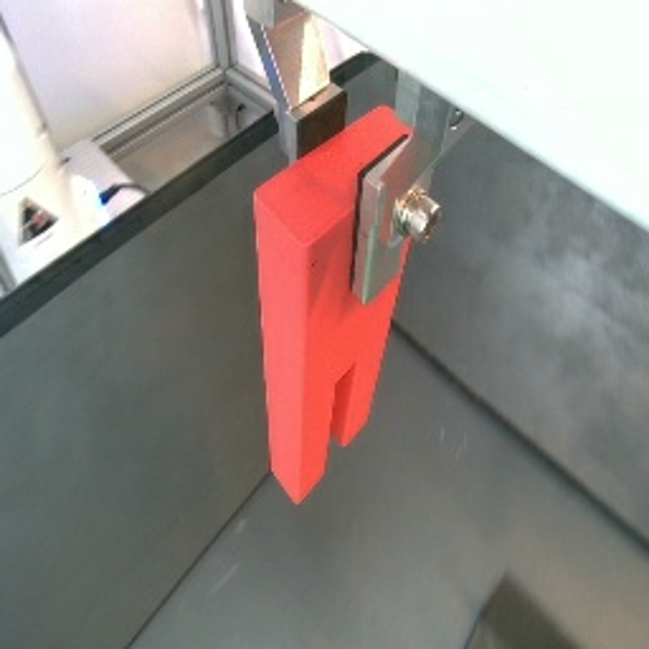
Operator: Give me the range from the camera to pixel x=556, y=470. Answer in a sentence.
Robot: The depth of pixel x=556, y=470 is 0.406 metres.
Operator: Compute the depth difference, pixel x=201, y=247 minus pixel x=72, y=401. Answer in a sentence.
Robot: Pixel x=201, y=247 is more remote from the camera than pixel x=72, y=401 by 0.055 metres.
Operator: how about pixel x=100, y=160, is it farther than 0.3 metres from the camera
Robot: Yep.
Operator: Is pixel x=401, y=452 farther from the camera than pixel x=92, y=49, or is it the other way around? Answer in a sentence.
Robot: Comparing pixel x=401, y=452 with pixel x=92, y=49, the object at greater depth is pixel x=92, y=49.
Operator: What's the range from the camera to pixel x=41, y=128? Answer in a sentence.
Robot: Pixel x=41, y=128 has a depth from the camera of 0.406 metres.
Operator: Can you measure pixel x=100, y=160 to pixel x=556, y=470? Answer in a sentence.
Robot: The 3D distance between pixel x=100, y=160 and pixel x=556, y=470 comes to 0.716 metres.
